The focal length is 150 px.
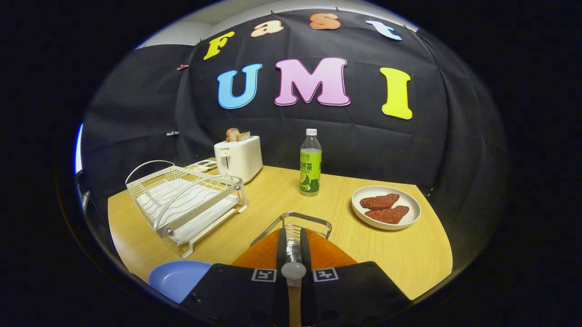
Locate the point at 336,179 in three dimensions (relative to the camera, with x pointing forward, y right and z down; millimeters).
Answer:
(522, 151, 39)

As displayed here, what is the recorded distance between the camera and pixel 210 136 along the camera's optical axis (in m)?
0.807

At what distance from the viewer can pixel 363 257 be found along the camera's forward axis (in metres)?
0.190

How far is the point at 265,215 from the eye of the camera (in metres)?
0.330

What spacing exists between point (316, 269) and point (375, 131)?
2.054 feet

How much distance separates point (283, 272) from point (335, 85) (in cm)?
67.8

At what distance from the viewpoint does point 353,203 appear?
31.2 centimetres

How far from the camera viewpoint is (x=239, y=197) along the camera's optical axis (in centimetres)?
35.2

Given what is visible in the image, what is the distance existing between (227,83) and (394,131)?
0.908 m

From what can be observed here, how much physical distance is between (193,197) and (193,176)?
0.684 feet

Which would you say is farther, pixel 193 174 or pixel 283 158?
pixel 283 158

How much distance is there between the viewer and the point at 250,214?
0.331 m

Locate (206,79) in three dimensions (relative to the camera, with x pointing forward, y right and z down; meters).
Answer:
(0.672, -0.586, -0.684)

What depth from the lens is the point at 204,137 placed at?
830mm

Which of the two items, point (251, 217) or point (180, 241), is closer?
point (180, 241)

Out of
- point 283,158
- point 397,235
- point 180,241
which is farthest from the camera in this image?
point 283,158

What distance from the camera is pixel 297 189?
1.499 ft

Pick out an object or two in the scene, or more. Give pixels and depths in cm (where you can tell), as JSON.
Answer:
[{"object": "white wire dish rack", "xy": [186, 202]}, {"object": "white toaster", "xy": [238, 158], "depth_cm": 44.1}, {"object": "metal spoon", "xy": [293, 270], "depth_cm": 6.9}, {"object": "white plate", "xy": [387, 207], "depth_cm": 30.5}, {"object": "green-labelled bottle", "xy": [311, 163], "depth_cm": 37.9}, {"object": "blue plate", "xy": [175, 278]}]
